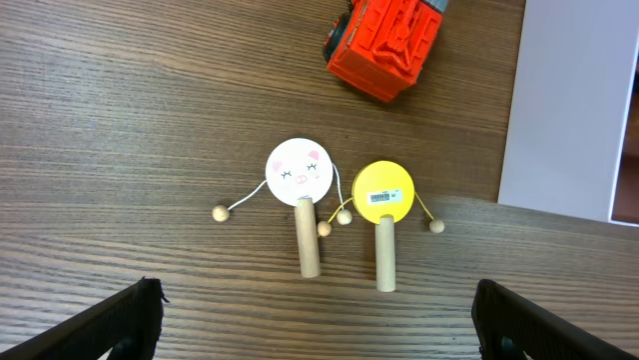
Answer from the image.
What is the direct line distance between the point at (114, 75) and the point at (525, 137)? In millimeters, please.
approx 312 millimeters
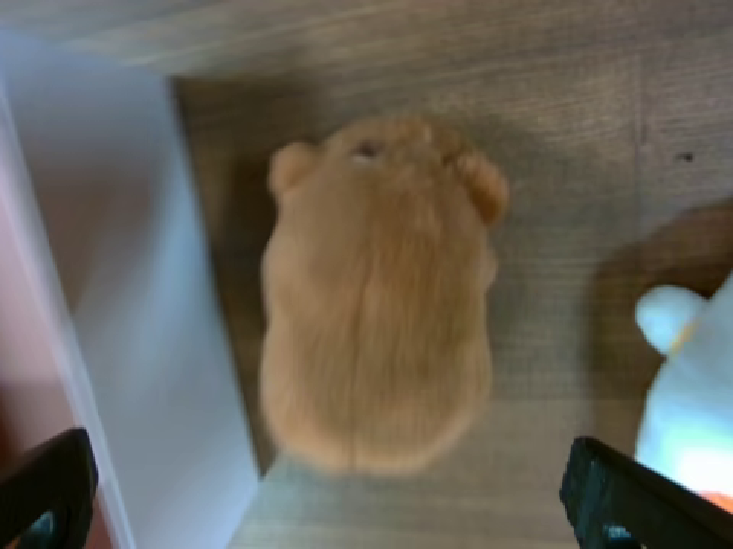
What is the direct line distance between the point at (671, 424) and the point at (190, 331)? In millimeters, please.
approx 170 millimeters
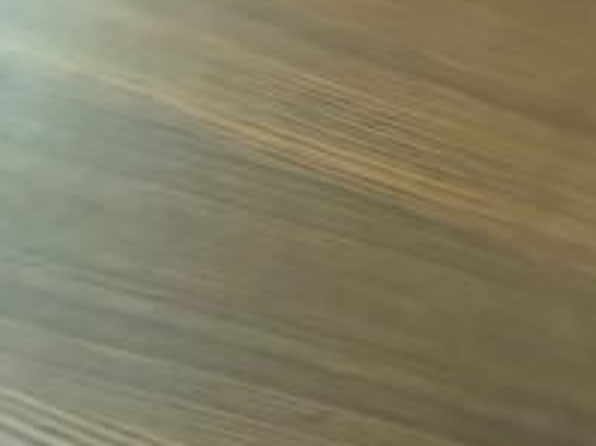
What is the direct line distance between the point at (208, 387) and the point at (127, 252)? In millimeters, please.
approx 62 millimeters
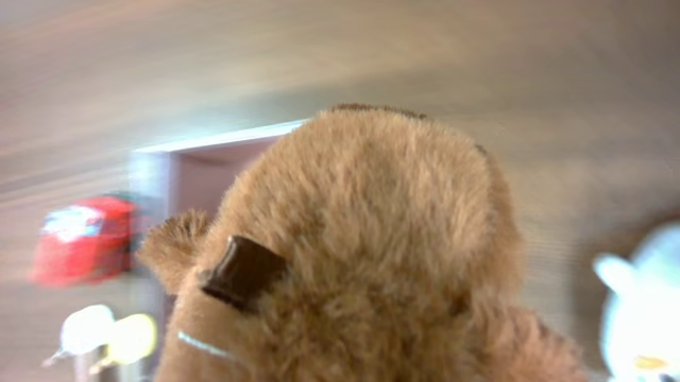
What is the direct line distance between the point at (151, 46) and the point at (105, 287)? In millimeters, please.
approx 329 millimeters
